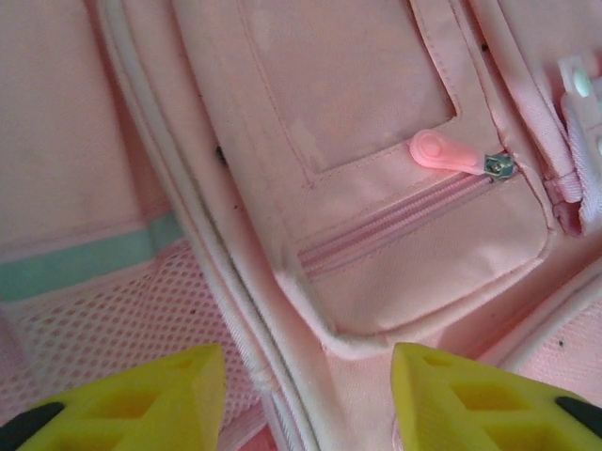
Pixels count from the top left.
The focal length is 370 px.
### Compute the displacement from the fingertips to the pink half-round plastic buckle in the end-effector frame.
Right by 5 cm, up by 3 cm and forward by 7 cm

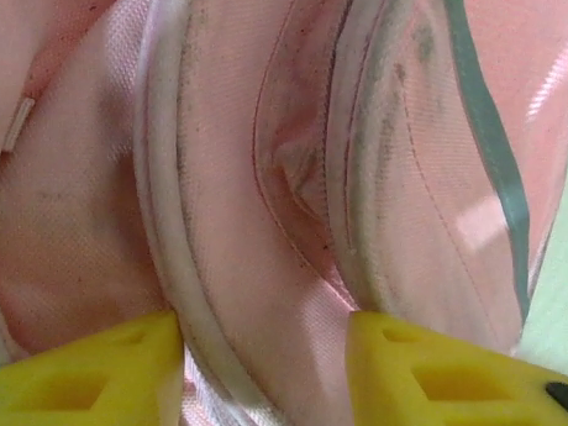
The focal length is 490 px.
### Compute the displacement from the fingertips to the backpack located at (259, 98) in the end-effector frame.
Left by 0 cm, up by 4 cm and forward by 3 cm

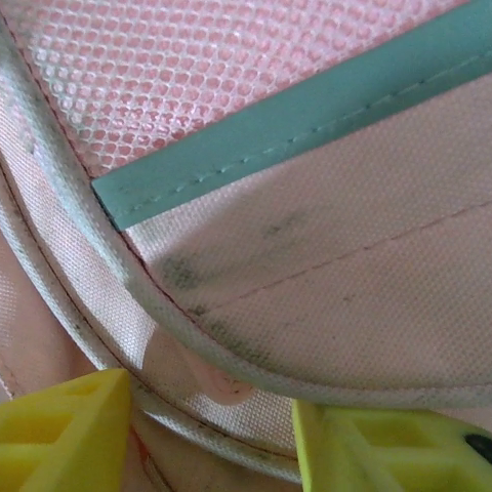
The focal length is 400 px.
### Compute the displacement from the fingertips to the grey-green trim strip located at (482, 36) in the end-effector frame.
Right by 4 cm, up by 7 cm and forward by 0 cm

